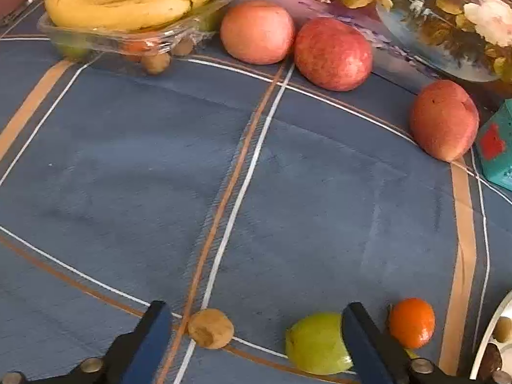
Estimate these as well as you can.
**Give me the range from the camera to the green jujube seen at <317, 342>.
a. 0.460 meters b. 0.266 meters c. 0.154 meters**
c

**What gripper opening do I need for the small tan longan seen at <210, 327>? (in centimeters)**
2.8 centimeters

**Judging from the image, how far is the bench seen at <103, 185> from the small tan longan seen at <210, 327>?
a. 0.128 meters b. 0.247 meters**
a

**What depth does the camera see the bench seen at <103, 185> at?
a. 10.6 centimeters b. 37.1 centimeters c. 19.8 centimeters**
c

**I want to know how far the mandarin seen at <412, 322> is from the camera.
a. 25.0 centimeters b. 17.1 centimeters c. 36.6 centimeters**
b

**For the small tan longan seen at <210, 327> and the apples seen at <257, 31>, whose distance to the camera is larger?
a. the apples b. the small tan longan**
a

